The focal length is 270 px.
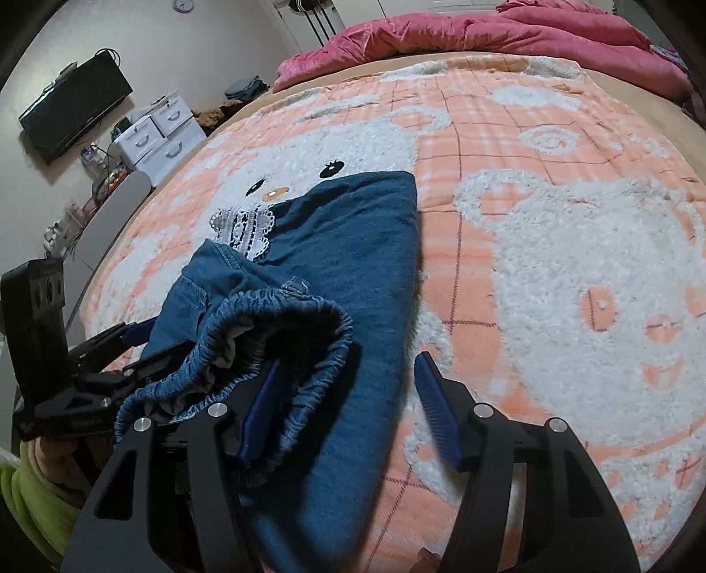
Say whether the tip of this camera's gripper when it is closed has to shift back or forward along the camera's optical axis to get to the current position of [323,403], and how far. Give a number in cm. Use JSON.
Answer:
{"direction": "back", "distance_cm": 2.4}

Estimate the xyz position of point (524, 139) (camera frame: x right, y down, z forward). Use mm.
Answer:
(164, -142, 187)

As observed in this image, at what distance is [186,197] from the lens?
41.6 centimetres

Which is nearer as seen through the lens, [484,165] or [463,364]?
[463,364]

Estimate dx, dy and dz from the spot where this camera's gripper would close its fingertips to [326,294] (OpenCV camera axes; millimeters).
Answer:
(-13, -34, 6)

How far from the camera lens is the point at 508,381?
0.096 meters

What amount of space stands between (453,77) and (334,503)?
0.545m

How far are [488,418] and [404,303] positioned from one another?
2.62 inches

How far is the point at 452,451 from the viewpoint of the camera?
0.063 m

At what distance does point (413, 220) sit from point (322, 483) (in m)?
0.138

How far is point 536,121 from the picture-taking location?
0.198 meters

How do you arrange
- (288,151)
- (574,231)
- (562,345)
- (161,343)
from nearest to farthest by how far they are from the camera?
(562,345) → (574,231) → (161,343) → (288,151)

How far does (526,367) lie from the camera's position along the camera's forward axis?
9.5cm

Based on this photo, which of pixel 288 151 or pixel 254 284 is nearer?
pixel 254 284

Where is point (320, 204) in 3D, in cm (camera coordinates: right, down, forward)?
(-1.9, -5.5, 16.7)

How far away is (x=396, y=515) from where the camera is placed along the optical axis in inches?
3.27

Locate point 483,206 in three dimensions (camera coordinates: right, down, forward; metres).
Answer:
(0.088, -0.056, 0.159)

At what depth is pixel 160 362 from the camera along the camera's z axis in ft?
0.387

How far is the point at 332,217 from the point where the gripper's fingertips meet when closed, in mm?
87

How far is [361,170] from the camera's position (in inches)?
9.39

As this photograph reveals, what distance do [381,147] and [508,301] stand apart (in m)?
0.211

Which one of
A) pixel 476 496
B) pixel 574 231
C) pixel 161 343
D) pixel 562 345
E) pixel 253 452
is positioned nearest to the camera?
pixel 476 496

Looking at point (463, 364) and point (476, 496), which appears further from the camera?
point (463, 364)

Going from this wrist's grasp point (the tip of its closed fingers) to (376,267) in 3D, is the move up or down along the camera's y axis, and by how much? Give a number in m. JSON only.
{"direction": "up", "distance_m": 0.047}

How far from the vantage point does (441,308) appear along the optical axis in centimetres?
12.9

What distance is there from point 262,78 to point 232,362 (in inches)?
125.10

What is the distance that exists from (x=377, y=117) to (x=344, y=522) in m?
0.393
